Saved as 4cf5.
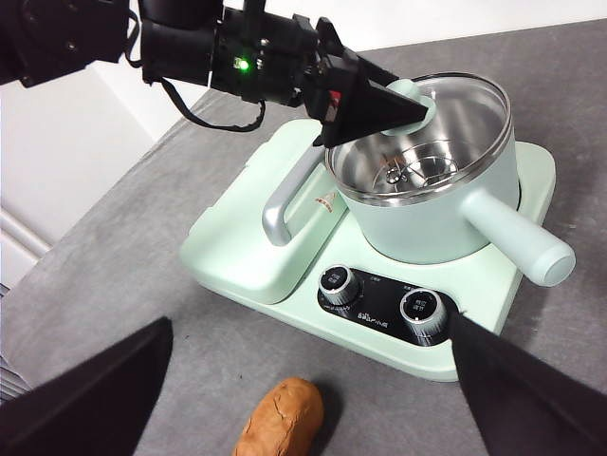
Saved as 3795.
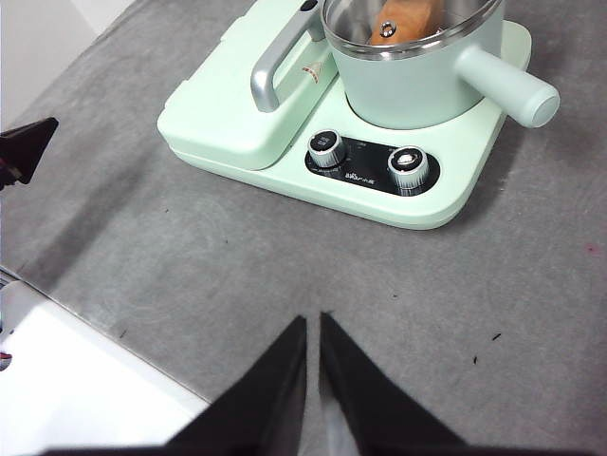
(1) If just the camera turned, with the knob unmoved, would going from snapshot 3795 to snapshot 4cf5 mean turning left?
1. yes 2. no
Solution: 1.
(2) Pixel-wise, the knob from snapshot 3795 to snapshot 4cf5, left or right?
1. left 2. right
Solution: 2.
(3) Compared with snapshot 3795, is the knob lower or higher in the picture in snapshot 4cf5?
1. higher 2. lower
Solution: 2.
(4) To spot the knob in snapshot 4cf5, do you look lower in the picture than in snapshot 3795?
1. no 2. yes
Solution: 2.
